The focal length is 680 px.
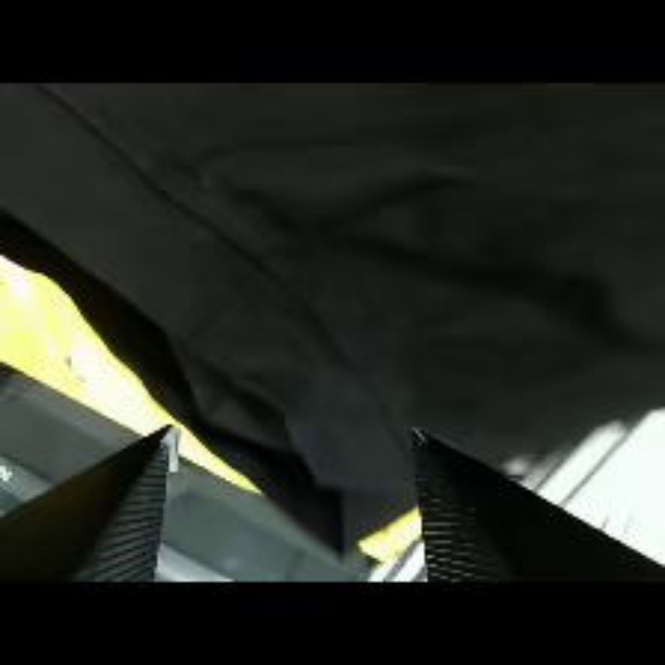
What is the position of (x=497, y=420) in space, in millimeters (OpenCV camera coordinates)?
(85, 21, 278)

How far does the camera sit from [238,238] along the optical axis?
0.944 ft

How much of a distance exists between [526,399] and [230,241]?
139 millimetres

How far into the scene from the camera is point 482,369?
0.917 ft

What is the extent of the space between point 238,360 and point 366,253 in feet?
0.233

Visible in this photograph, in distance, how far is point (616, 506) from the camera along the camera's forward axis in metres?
0.273

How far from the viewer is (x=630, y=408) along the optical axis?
0.887 feet

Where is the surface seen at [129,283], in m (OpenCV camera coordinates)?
(-0.070, -0.038, 0.300)

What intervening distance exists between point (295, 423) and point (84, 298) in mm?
110

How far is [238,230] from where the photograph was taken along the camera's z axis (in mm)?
287

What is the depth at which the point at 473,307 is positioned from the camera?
0.279 m

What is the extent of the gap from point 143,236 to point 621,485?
0.224m

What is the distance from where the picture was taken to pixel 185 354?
297 millimetres

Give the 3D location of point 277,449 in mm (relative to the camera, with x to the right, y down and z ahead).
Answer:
(-5, 35, 297)

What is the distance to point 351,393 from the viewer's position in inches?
11.46

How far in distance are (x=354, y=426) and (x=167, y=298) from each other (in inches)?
3.88

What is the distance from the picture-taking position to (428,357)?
0.285 m

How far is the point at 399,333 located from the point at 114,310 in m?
0.127
